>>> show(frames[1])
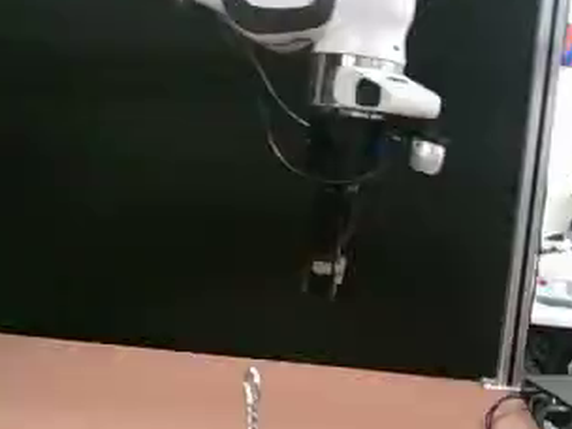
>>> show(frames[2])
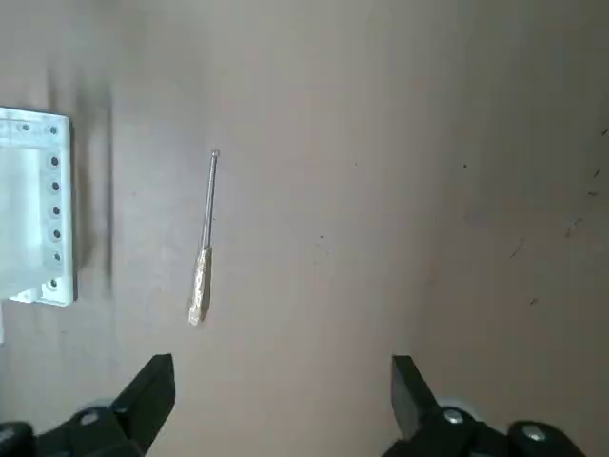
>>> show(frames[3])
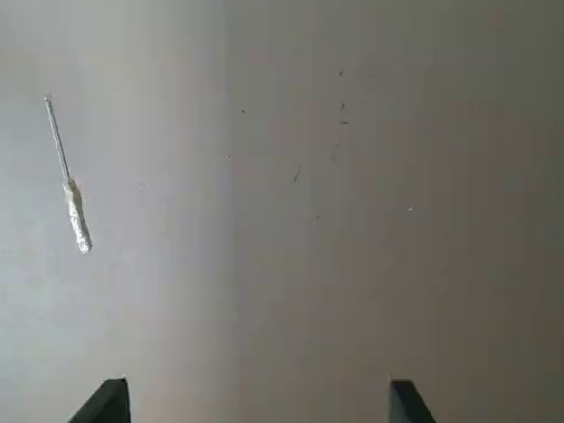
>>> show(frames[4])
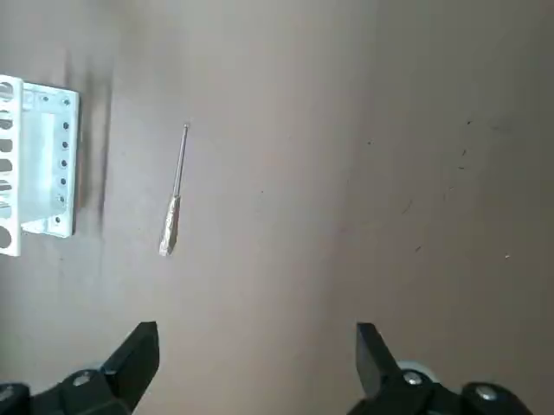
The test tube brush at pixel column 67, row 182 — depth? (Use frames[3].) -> 0.55 meters
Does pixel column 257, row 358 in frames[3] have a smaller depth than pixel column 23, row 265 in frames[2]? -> no
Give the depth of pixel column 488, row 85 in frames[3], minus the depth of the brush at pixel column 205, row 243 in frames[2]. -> 0.11 meters
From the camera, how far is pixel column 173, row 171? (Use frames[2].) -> 0.39 meters
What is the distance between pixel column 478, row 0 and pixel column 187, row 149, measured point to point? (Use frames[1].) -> 0.59 meters
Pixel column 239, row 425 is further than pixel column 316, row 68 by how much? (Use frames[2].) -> 0.10 meters
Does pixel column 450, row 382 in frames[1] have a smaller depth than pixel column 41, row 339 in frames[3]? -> no
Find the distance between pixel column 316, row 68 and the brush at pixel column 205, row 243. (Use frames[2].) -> 0.21 meters
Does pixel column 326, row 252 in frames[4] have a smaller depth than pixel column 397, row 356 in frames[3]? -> yes
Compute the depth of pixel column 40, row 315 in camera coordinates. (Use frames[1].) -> 1.49 meters
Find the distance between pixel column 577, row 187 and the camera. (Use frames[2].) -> 0.34 meters
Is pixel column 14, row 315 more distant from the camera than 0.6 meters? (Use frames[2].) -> no
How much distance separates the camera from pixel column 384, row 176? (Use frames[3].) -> 0.53 meters
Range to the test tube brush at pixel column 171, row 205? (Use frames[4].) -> 0.49 meters
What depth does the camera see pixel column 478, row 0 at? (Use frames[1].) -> 1.29 meters
